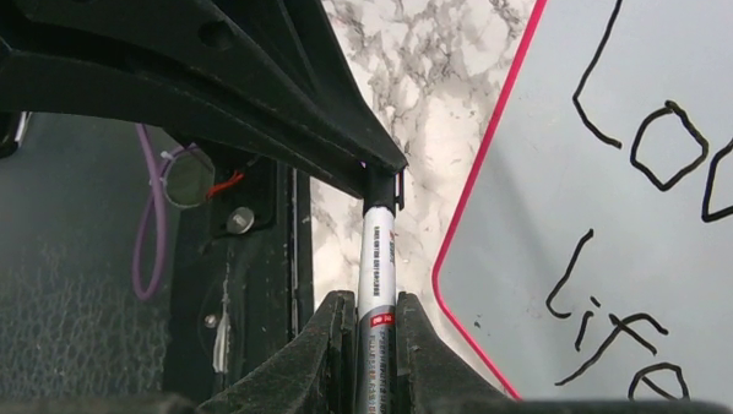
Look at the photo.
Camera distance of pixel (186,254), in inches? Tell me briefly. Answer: Pixel (186,254) sits 21.1 in from the camera.
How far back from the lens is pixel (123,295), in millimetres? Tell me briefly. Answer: In camera coordinates, pixel (123,295) has a depth of 542 mm.
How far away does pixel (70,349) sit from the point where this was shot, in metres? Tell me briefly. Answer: The camera is separated from pixel (70,349) by 0.533 m.
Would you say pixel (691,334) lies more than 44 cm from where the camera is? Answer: no
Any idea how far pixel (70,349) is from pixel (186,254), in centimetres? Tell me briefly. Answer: The distance separating pixel (70,349) and pixel (186,254) is roughly 14.9 cm.
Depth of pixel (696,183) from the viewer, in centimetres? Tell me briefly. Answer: Seen from the camera, pixel (696,183) lies at a depth of 21.4 cm.
